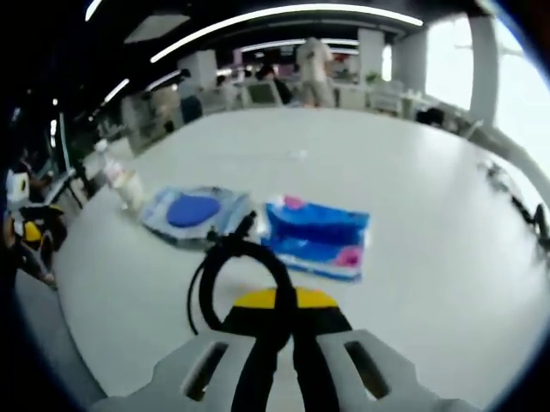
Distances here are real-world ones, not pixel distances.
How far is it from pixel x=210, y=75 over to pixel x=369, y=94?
approx. 408cm
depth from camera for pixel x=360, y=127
approx. 56cm
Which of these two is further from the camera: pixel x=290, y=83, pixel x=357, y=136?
pixel x=290, y=83
